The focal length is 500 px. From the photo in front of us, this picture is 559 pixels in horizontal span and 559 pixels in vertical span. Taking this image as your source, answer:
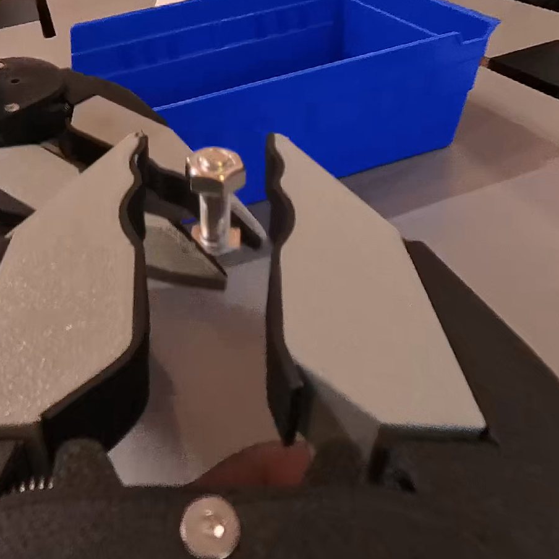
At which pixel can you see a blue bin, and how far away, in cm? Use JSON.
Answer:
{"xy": [290, 80], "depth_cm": 29.7}

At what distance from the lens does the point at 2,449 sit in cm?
6.1

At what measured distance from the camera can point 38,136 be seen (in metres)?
0.19

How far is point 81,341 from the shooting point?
7.3 cm

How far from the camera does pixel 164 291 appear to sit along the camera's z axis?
313mm

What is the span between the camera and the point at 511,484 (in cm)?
6.7

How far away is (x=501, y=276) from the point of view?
1.047ft

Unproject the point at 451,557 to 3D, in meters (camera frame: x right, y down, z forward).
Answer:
(0.015, 0.025, 0.057)

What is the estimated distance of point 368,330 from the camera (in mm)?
81

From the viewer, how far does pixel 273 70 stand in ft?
1.63

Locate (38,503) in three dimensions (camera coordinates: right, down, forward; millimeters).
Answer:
(-26, 22, 54)
